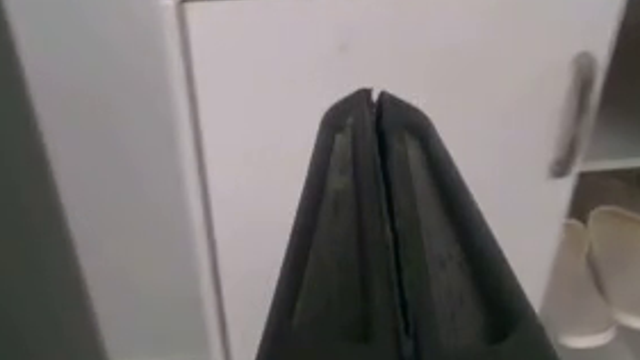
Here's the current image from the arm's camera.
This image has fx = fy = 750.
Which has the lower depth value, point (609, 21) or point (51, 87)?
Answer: point (609, 21)
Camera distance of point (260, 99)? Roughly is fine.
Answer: 42 centimeters
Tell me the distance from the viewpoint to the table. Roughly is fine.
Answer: not found
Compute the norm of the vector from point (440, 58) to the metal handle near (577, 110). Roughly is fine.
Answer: 10 centimeters
